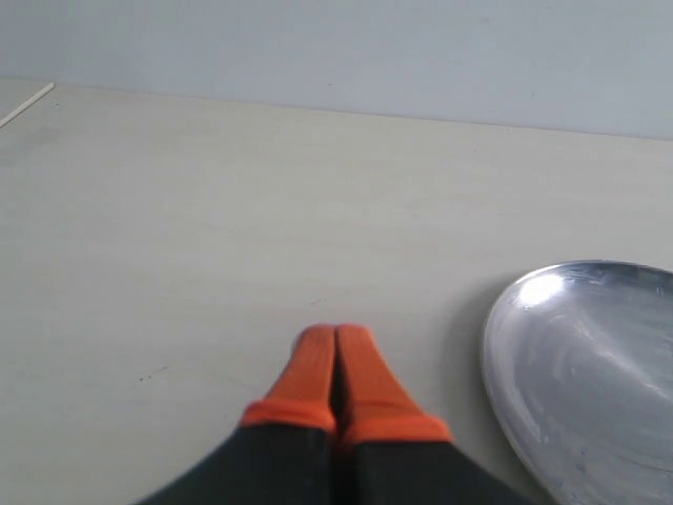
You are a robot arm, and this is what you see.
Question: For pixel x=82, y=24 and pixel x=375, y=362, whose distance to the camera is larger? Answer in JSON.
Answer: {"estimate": "pixel x=82, y=24"}

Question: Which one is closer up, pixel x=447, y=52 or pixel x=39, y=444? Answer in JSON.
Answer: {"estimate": "pixel x=39, y=444"}

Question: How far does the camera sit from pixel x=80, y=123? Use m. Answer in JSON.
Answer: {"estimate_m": 0.570}

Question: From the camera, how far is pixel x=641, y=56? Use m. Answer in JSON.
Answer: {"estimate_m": 0.601}

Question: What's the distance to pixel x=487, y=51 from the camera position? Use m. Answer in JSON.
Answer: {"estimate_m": 0.605}

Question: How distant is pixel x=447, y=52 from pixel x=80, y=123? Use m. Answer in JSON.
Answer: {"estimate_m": 0.421}

